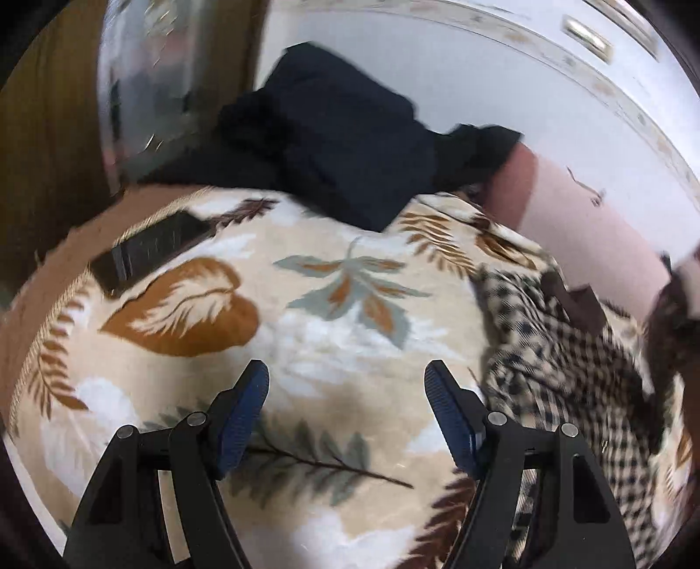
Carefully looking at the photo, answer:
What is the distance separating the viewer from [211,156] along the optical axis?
1.245 feet

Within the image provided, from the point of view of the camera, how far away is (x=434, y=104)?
1.917 ft

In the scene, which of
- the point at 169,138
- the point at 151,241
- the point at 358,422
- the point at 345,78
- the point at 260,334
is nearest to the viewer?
the point at 358,422

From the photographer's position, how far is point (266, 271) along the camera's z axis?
0.27 meters

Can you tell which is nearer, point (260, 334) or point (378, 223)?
point (260, 334)

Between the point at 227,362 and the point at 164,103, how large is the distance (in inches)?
31.97

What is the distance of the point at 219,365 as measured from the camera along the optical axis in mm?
183

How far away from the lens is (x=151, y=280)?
0.720 feet

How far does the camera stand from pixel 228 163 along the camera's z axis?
1.259ft

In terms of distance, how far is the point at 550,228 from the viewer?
0.45m

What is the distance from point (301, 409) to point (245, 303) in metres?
0.11

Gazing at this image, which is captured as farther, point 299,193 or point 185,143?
point 185,143

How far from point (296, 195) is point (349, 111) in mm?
153

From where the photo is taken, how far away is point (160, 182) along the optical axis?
346mm

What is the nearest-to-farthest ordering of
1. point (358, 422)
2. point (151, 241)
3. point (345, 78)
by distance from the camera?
point (358, 422), point (151, 241), point (345, 78)

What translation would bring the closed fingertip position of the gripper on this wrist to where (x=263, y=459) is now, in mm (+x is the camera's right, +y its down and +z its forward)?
(-54, 73, 13)

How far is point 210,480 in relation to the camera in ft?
0.16

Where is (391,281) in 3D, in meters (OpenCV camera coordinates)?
(0.049, -0.012, 0.299)

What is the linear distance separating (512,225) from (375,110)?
0.37 m

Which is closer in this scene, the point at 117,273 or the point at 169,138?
the point at 117,273

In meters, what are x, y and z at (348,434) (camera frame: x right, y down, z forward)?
(0.001, 0.103, 0.176)

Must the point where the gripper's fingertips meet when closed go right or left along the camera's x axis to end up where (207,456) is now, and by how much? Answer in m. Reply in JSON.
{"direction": "left", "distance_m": 0.040}

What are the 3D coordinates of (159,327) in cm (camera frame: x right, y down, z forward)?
(-16.2, 3.0, 19.0)

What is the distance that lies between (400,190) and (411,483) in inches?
13.89

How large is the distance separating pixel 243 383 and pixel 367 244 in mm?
271

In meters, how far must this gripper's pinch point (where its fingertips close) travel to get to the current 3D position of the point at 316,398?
0.08

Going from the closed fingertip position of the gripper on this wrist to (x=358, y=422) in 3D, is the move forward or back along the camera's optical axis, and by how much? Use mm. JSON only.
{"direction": "forward", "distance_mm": 54}
